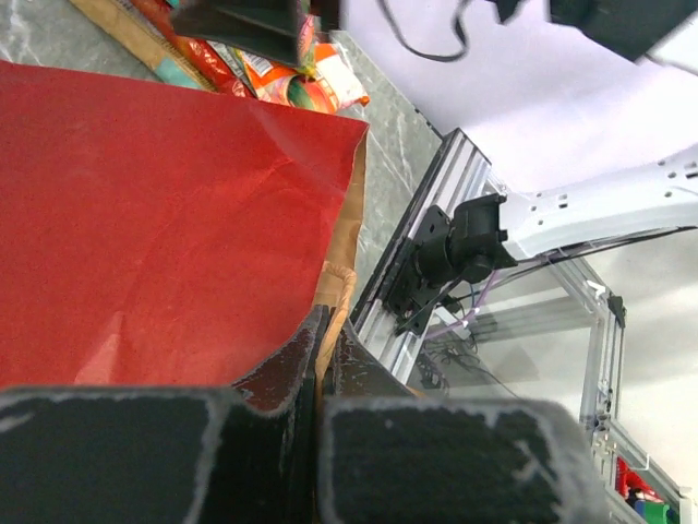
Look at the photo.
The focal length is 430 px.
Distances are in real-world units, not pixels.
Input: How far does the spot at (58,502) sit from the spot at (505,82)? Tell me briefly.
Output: Around 0.749 m, point to point.
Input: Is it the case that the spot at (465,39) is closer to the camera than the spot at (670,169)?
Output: No.
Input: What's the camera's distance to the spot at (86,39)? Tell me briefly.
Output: Roughly 0.417 m from the viewpoint.
